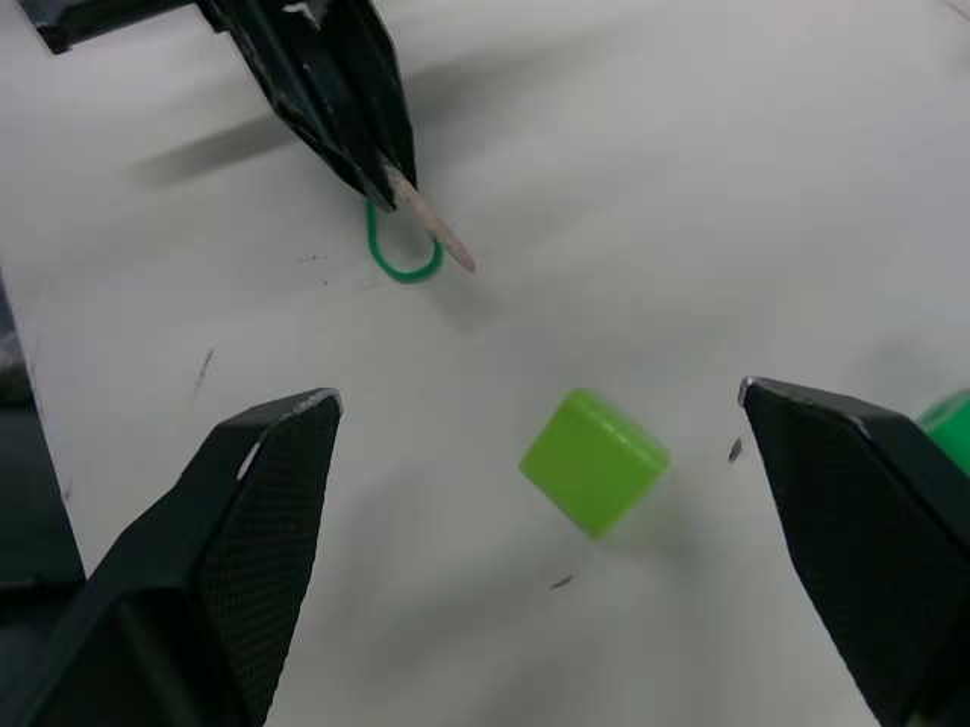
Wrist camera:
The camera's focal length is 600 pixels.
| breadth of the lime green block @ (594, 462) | 29 millimetres |
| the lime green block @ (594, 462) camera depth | 149 millimetres |
